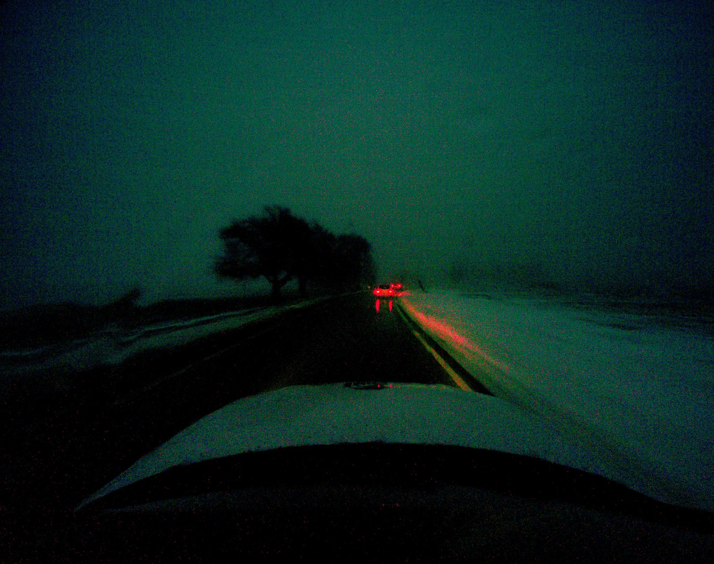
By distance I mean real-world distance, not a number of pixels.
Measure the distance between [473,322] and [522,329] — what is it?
1.60 meters

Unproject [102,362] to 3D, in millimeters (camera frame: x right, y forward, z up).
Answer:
(-4925, 5067, -1525)

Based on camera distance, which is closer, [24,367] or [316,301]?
[24,367]

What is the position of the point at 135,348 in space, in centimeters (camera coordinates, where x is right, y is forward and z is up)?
(-528, 623, -157)

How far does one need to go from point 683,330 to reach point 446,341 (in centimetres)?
776

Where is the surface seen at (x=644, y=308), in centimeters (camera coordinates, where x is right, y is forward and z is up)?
(1464, 1387, -145)

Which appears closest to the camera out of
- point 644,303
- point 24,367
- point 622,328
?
point 24,367

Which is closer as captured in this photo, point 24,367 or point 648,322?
point 24,367

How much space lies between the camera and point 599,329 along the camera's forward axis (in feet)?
27.7

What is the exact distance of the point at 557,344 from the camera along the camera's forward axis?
6.66m

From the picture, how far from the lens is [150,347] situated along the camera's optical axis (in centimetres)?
628

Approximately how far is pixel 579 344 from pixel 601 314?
8219mm

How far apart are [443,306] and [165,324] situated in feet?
48.8

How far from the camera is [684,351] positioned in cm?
593

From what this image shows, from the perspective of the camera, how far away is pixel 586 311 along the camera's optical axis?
1365cm

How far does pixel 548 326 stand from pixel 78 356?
13066 mm

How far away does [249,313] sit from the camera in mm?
14264

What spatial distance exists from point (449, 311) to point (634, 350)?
8.75 meters

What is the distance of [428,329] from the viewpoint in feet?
29.2

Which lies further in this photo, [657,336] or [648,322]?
[648,322]

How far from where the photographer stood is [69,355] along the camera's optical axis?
238 inches

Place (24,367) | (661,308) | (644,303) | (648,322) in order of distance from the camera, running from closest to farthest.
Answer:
(24,367)
(648,322)
(661,308)
(644,303)

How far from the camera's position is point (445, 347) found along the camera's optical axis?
6.35m
